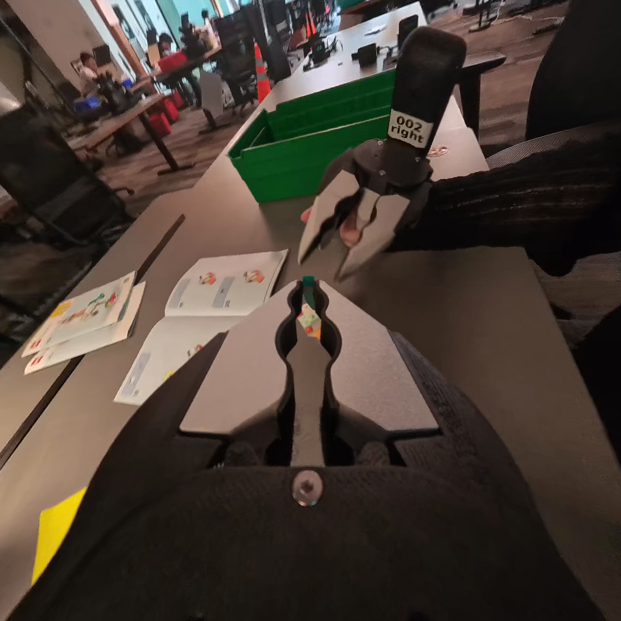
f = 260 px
<question>Find which of the surface at (456,22) and the open instruction booklet seen at (215,302) lies farther from the camera.
A. the open instruction booklet seen at (215,302)
B. the surface at (456,22)</question>
<answer>B</answer>
<question>Given the surface at (340,44) and the green bin seen at (312,147), return the one closer to the camera.
A. the green bin seen at (312,147)
B. the surface at (340,44)</question>
<answer>A</answer>
<question>Depth of the surface at (245,340) from the viewer?
A. 0.058 m
B. 0.092 m</question>
<answer>B</answer>
<question>how far away is the surface at (313,99) from the camera in this shot
A. 0.523 m
B. 0.281 m</question>
<answer>A</answer>
<question>Is the surface at (398,44) further away from the camera than the surface at (355,290)?
A. Yes
B. No</question>
<answer>A</answer>
<question>Report the depth value at the surface at (501,197).
A. 0.134 m
B. 0.292 m
C. 0.062 m
D. 0.635 m</question>
<answer>B</answer>
<question>How far is the surface at (501,197) away from the surface at (313,99)?
A. 0.767 m
B. 0.430 m</question>
<answer>B</answer>
